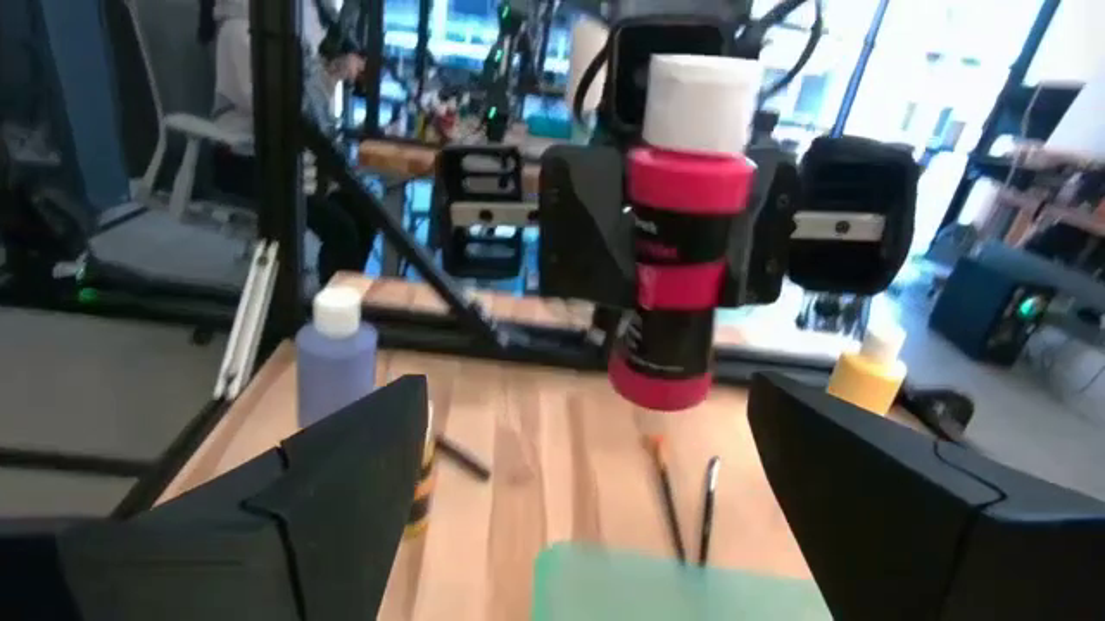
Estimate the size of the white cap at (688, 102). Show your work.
True size ≈ 2.5 cm
Opposite edges: (646, 98), (753, 109)
Size in the image = √((753 − 646)² + (109 − 98)²) = 108 px
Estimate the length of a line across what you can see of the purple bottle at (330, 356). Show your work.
True size ≈ 4.6 cm
Opposite edges: (298, 357), (375, 355)
Size in the image = √((375 − 298)² + (357 − 355)²) = 77 px
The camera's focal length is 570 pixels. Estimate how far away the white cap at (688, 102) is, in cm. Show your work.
Depth = focal length × true size ÷ size in the image = 570 × 2.5 ÷ 108 = 13.2 cm
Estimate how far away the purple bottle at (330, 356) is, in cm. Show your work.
Depth = focal length × true size ÷ size in the image = 570 × 4.6 ÷ 77 = 34.1 cm
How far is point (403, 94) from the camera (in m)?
1.762
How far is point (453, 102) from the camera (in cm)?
188.0
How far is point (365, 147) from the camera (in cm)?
152.9
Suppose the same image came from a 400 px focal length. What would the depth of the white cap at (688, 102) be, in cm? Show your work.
Depth = focal length × true size ÷ size in the image = 400 × 2.5 ÷ 108 = 9.3 cm
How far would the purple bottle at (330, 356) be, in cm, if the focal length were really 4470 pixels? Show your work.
Depth = focal length × true size ÷ size in the image = 4470 × 4.6 ÷ 77 = 267.0 cm
